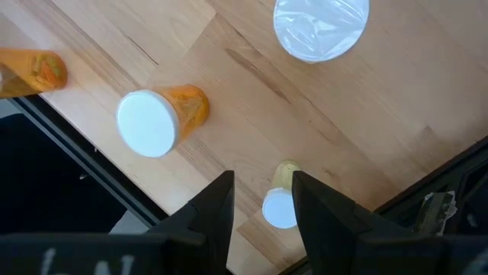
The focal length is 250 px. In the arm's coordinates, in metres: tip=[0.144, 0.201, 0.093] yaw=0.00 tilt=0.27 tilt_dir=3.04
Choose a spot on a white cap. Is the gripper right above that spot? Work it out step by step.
White cap: at (148, 125)
Going straight down, the gripper lands at: (289, 121)
Offset right in the image ≈ -0.082 m
Offset up in the image ≈ 0.010 m
Image right, in the arm's axes = (cos(yaw), sin(yaw)) = (cos(0.00), sin(0.00)) = (1.000, 0.000)
Image up, in the arm's axes = (-sin(yaw), cos(yaw)) = (0.000, 1.000)
Move = offset right * image right + offset up * image up = -0.082 * (1.000, 0.000) + 0.010 * (0.000, 1.000) = (-0.082, 0.010) m
New position = tip + move = (0.144, 0.201) + (-0.082, 0.010) = (0.062, 0.211) m
Distance to move = sqrt((-0.082)^2 + 0.010^2) = 0.083 m
Lined up (within 0.02 m)? 0.083 >= 0.02, so no
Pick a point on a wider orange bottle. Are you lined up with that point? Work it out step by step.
Wider orange bottle: at (33, 68)
Going straight down, the gripper lands at: (289, 121)
Offset right in the image ≈ -0.216 m
Offset up in the image ≈ 0.041 m
Image right, in the arm's axes = (cos(yaw), sin(yaw)) = (cos(0.00), sin(0.00)) = (1.000, 0.000)
Image up, in the arm's axes = (-sin(yaw), cos(yaw)) = (0.000, 1.000)
Move = offset right * image right + offset up * image up = -0.216 * (1.000, 0.000) + 0.041 * (0.000, 1.000) = (-0.216, 0.041) m
New position = tip + move = (0.144, 0.201) + (-0.216, 0.041) = (-0.072, 0.242) m
Distance to move = sqrt((-0.216)^2 + 0.041^2) = 0.220 m
Lined up (within 0.02 m)? 0.220 >= 0.02, so no
